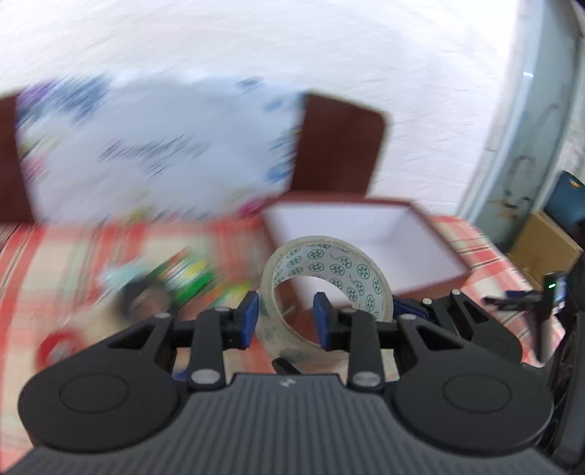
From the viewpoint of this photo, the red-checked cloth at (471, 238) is 64 cm away.
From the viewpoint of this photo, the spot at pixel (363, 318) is 9 cm away.
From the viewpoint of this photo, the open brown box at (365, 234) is 47 cm away.
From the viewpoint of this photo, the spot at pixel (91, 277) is 31 cm away.
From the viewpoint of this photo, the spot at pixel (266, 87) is 39 cm away.
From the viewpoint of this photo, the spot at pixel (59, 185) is 34 cm away.
